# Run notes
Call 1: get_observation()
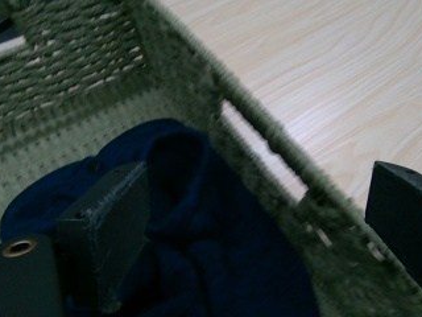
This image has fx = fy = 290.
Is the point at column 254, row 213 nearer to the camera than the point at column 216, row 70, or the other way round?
The point at column 216, row 70.
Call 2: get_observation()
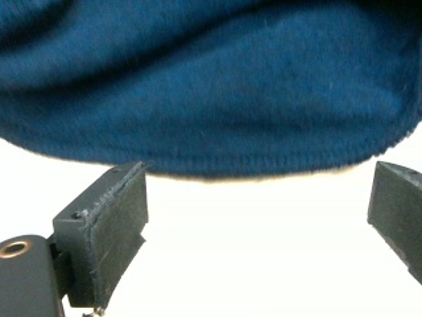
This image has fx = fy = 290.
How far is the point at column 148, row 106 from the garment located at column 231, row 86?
4.1cm.
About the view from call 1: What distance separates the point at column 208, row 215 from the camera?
19.0cm.
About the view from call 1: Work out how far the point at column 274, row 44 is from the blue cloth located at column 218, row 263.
27.7cm.
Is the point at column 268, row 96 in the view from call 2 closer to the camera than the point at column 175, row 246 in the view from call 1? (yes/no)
Yes.
